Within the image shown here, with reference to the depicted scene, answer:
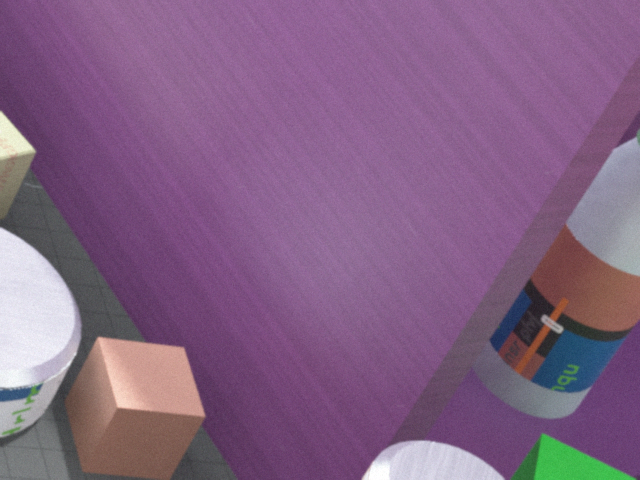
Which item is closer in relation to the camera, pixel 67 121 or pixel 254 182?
pixel 254 182

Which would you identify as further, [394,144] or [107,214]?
[107,214]

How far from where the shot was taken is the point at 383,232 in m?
0.805

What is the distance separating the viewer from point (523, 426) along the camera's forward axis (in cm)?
94.2

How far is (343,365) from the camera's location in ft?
2.710

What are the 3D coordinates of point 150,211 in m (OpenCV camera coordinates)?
(-0.063, -0.011, 0.901)

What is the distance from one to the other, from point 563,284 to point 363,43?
6.23 inches

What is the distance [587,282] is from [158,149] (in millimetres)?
168

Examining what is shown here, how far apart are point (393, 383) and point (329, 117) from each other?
0.093 metres

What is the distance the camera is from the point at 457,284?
78.1 cm

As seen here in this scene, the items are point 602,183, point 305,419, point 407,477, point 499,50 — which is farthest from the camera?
point 602,183

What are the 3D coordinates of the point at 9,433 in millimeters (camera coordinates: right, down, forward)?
(-107, 67, 834)

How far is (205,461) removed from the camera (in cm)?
87.5

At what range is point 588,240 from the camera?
0.904 metres

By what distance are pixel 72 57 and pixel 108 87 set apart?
25mm

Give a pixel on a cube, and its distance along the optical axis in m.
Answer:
(134,409), 0.828 m

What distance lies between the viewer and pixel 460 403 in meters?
0.936

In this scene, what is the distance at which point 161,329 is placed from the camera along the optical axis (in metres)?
0.902
